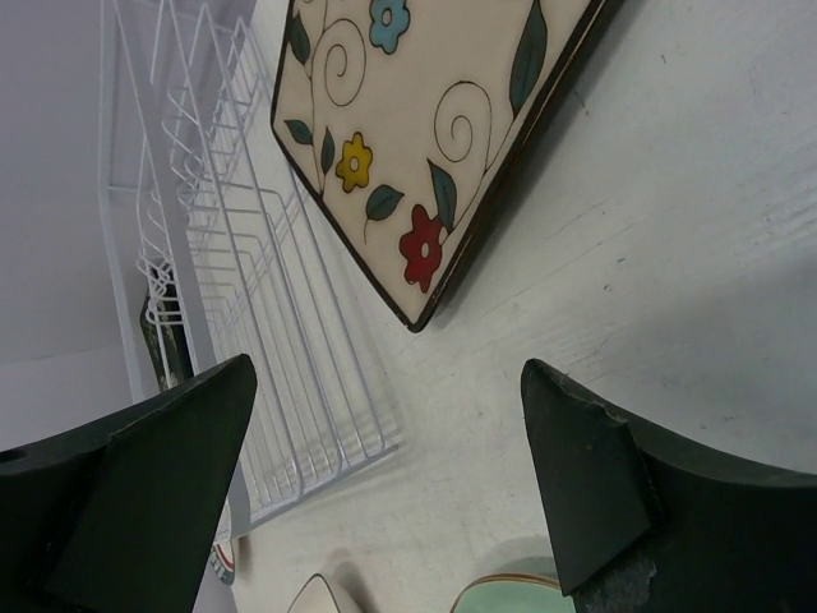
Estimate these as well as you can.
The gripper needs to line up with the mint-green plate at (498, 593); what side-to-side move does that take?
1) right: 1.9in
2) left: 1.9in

1)

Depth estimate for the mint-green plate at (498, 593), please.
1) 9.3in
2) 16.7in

1)

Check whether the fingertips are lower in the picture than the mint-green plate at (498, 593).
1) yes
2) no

2)

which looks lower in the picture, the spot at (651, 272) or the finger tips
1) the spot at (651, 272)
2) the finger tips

2)

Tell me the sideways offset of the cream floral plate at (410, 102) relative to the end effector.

right: 0.2in

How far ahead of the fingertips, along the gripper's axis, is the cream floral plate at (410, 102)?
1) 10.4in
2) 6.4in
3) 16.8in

2)

